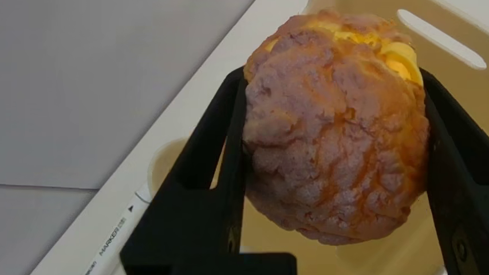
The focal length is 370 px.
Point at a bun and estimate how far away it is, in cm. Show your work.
Pixel: (336, 129)
Opposite edges: (243, 125), (428, 130)
Span in the image = √((428 - 243)² + (130 - 125)²) = 185 px
True span ≈ 5.3 cm
Depth = focal length · true span / span in the image = 370 · 5.3 / 185 = 10.6 cm
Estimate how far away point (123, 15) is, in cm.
23.0
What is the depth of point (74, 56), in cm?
22.0
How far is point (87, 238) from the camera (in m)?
0.28
